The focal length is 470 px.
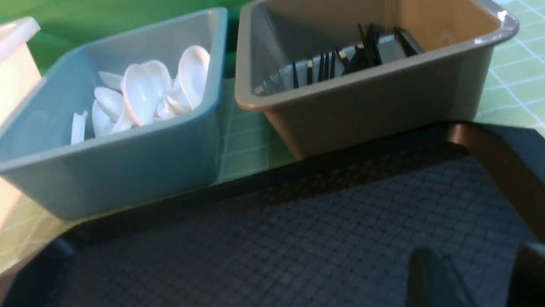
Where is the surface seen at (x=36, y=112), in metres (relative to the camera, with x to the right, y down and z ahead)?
(-0.244, -0.042, 0.510)

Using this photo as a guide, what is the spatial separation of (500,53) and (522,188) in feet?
0.751

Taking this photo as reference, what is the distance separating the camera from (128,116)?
1.729ft

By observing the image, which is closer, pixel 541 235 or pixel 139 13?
pixel 541 235

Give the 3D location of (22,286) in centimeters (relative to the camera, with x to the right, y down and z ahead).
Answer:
(-19.0, 10.1, 37.5)

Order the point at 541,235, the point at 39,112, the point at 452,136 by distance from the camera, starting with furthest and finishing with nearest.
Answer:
the point at 39,112 → the point at 452,136 → the point at 541,235

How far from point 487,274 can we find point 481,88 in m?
0.163

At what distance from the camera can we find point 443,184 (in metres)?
0.332

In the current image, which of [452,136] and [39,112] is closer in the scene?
[452,136]

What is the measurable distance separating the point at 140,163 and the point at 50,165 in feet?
0.219

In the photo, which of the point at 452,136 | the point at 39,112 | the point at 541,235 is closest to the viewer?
the point at 541,235

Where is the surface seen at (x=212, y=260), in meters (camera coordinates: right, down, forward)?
(-0.044, 0.079, 0.352)

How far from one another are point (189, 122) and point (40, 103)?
0.240m

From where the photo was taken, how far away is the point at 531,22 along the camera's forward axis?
1.617 feet

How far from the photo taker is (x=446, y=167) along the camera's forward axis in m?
0.345

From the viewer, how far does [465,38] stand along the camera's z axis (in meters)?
0.387

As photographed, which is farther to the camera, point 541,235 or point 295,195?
point 295,195

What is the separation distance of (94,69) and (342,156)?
1.306 ft

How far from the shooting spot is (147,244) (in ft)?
1.303

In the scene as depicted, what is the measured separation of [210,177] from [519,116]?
0.269 meters

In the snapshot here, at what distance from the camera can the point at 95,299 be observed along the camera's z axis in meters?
0.365

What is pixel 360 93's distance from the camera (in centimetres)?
34.5

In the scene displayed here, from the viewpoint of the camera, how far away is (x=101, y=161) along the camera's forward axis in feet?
1.298
